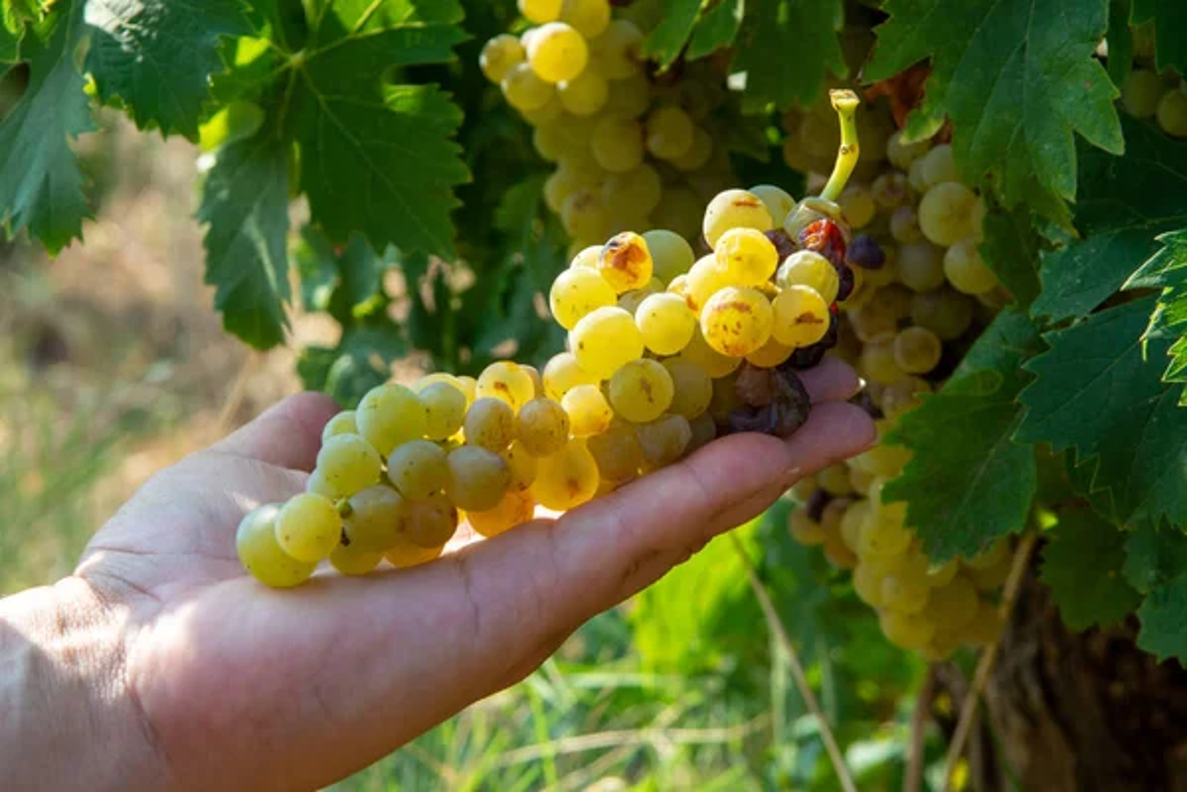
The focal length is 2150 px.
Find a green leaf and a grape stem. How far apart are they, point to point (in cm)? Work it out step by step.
Green leaf: pixel (970, 448), depth ≈ 50.9 cm
Grape stem: pixel (847, 143), depth ≈ 47.8 cm
Gap in the image plane ≈ 7.6 cm
Depth gap = 50.9 − 47.8 = 3.1 cm
Distance = √(gap in the image plane² + depth gap²) = √(7.6² + 3.1²) = 8.2 cm
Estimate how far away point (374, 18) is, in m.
0.58
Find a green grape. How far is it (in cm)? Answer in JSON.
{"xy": [268, 551], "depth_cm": 46.6}
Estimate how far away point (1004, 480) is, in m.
0.50
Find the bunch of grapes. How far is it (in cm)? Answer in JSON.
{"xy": [588, 395], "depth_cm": 47.0}
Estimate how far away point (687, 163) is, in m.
0.59
